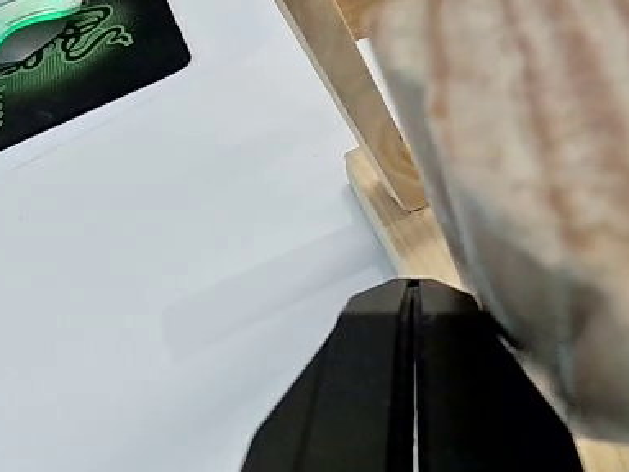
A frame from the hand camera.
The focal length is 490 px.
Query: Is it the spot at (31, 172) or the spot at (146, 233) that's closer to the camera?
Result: Going with the spot at (146, 233).
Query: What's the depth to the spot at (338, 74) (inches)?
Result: That's 8.1 in.
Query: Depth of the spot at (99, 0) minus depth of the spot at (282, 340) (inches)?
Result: Depth difference is 12.6 in.
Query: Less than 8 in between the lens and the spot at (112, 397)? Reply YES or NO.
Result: NO
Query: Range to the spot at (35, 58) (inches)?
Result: Roughly 22.8 in from the viewpoint.
